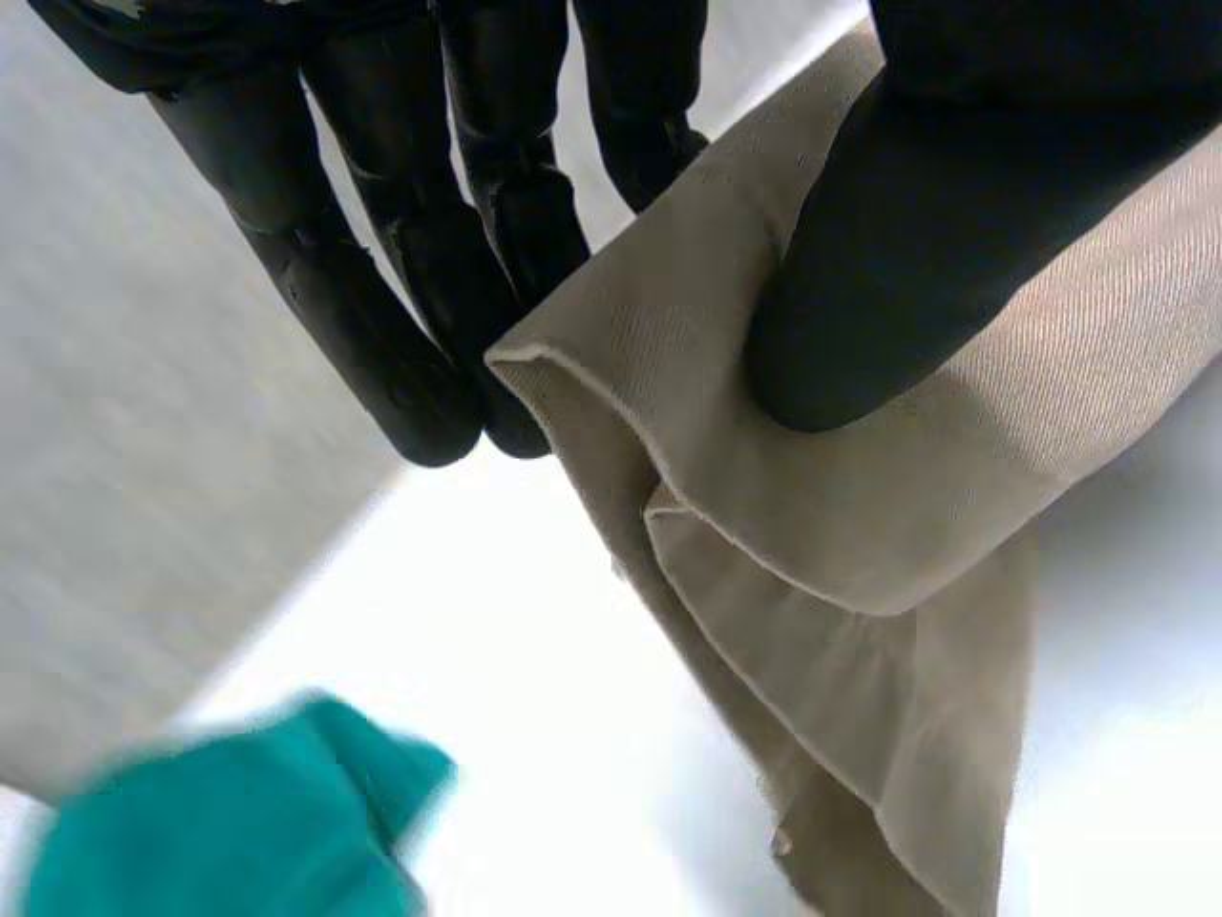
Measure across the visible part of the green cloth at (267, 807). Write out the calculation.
Actual size ~ 18.2 cm
Edge pixels: (62, 807), (428, 807)
Apparent size = 428 - 62 = 366 px
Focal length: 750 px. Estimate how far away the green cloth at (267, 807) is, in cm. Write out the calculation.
Depth = focal length * actual size / apparent size = 750 * 18.2 / 366 = 37.3 cm
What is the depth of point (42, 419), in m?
0.59
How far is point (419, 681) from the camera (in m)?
0.51
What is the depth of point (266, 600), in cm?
70.6
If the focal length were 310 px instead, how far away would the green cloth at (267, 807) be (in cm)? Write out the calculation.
Depth = focal length * actual size / apparent size = 310 * 18.2 / 366 = 15.4 cm
